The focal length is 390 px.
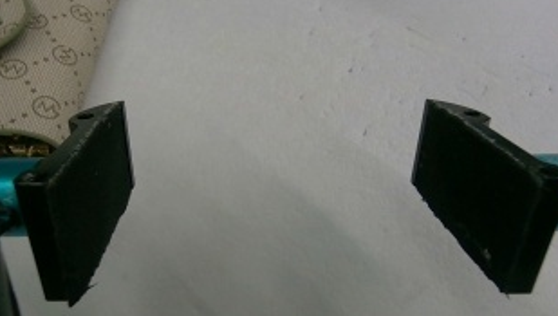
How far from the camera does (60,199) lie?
0.224ft

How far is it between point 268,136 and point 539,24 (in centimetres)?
15.5

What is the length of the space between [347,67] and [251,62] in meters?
0.041

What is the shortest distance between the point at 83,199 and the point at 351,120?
10.7 cm

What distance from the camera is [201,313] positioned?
112mm

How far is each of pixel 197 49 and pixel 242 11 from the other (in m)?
0.034

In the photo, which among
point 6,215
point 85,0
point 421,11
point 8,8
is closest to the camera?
point 6,215

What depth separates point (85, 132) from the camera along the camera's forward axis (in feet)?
0.267

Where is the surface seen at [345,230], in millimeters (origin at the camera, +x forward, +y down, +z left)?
(131, 23, -21)

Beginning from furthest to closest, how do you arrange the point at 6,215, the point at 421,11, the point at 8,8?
1. the point at 421,11
2. the point at 8,8
3. the point at 6,215

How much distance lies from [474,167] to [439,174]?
0.013 m

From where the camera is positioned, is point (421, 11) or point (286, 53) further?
point (421, 11)

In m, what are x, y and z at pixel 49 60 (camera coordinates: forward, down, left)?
(0.126, -0.034, 0.079)

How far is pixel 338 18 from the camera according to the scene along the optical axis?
0.189m

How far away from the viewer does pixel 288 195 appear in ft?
0.444

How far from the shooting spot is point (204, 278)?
117 millimetres

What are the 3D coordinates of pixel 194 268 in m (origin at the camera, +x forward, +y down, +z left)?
(0.118, 0.033, 0.026)

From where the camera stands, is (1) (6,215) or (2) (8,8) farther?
(2) (8,8)

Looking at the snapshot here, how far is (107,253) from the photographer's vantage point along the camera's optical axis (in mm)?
117

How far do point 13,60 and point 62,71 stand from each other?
15 mm

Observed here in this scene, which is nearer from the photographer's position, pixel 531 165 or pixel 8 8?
pixel 531 165

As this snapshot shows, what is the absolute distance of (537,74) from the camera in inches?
7.20

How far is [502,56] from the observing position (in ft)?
0.614
